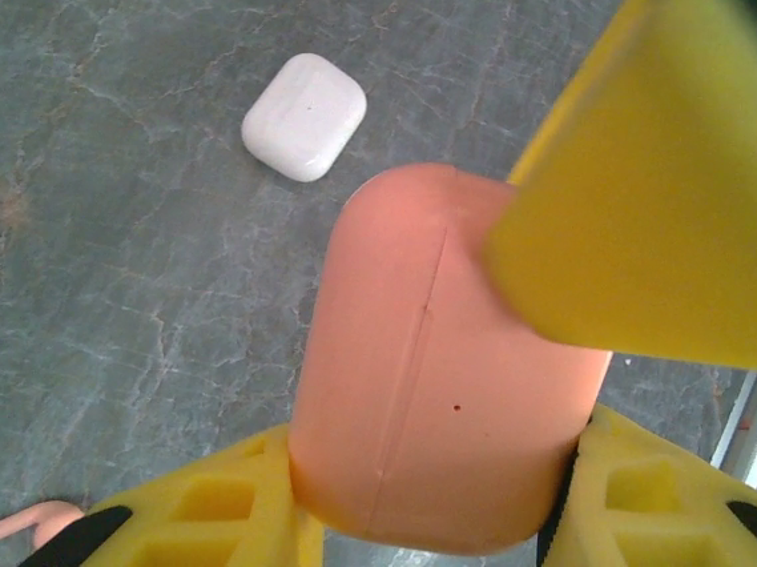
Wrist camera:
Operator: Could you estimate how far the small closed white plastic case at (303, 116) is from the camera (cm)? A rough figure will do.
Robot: 24 cm
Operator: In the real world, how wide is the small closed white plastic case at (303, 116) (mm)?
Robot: 44 mm
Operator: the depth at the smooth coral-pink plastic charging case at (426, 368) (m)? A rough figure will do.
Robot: 0.07 m
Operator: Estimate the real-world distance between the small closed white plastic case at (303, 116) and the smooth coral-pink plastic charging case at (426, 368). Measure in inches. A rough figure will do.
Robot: 8 in
